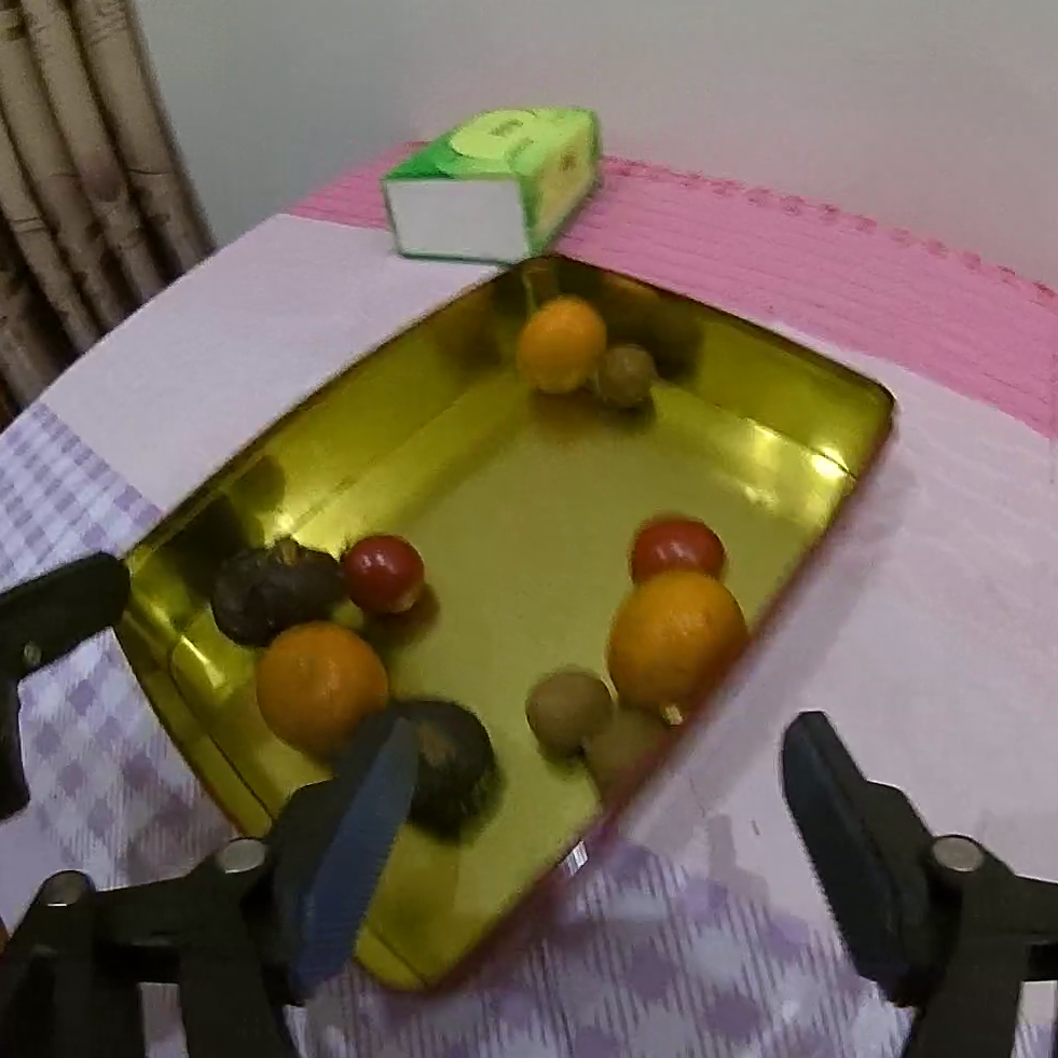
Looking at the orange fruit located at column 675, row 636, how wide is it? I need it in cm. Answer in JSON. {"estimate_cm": 3.4}
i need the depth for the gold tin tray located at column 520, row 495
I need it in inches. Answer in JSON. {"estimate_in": 10.2}
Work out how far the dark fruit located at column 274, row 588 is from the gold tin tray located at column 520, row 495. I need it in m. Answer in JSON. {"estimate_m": 0.103}
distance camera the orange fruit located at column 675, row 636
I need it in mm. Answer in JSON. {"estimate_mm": 178}
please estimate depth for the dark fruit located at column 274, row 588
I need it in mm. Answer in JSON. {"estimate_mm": 191}
